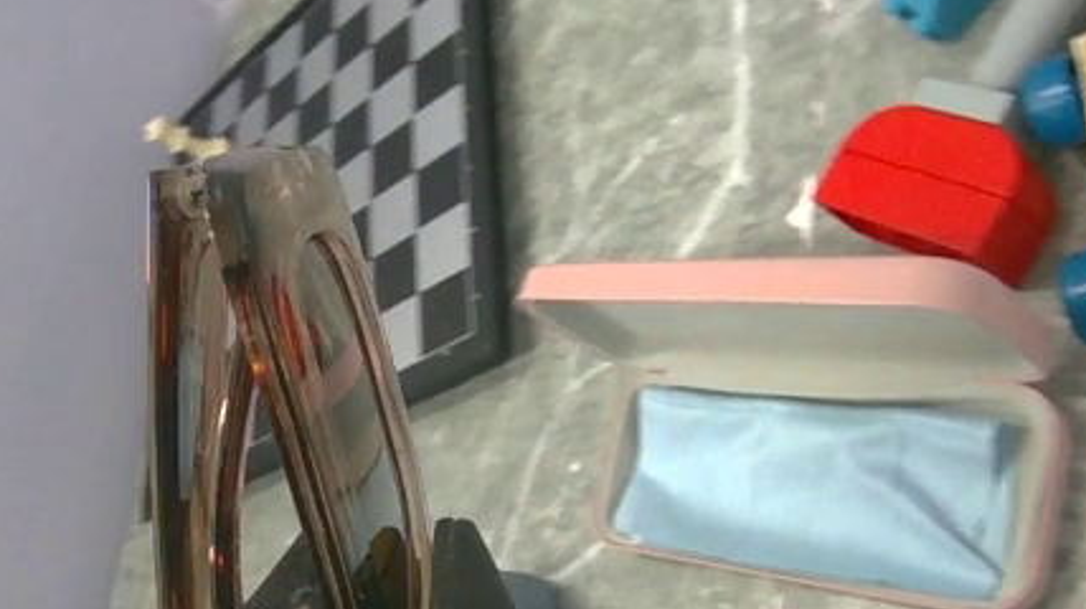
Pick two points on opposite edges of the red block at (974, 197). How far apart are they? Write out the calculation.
Real size ≈ 6.7 cm
Endpoints: (839, 152), (1051, 223)
Apparent size = √((1051 − 839)² + (223 − 152)²) = 224 px
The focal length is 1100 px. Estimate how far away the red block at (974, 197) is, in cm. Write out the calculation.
Distance = focal length × real size ÷ apparent size = 1100 × 6.7 ÷ 224 = 32.9 cm
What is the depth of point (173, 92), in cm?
85.4
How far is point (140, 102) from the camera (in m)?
0.833
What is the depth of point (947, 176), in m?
0.334
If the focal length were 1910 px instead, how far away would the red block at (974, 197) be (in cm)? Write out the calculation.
Distance = focal length × real size ÷ apparent size = 1910 × 6.7 ÷ 224 = 57.1 cm
